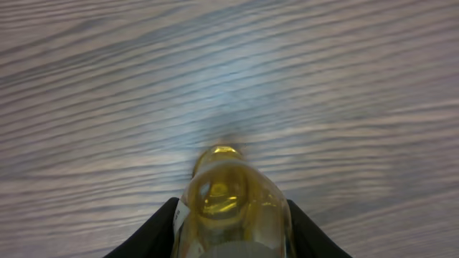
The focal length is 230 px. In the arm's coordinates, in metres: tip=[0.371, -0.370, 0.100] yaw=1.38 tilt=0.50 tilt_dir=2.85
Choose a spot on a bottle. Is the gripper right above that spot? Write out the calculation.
Bottle: at (233, 221)
Spot straight below the gripper: (227, 211)
Offset right in the picture ≈ 0.002 m
Offset up in the picture ≈ 0.002 m
Picture right, in the arm's axes = (cos(yaw), sin(yaw)) = (cos(1.38), sin(1.38)) = (0.190, 0.982)
Picture up, in the arm's axes = (-sin(yaw), cos(yaw)) = (-0.982, 0.190)
Move = offset right × picture right + offset up × picture up = 0.002 × (0.190, 0.982) + 0.002 × (-0.982, 0.190) = (-0.002, 0.002) m
Goal = tip + move = (0.371, -0.370) + (-0.002, 0.002) = (0.369, -0.368) m
Length of the move = √((-0.002)² + 0.002²) = 0.003 m
Lined up (within 0.02 m)? 0.003 < 0.02, so yes
